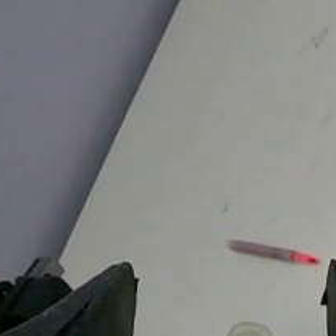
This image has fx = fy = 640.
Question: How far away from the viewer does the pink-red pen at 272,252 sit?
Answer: Estimated at 63.0 centimeters.

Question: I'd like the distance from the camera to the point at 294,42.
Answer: Around 72.2 centimeters.

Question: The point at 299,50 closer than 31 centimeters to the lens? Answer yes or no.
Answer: no

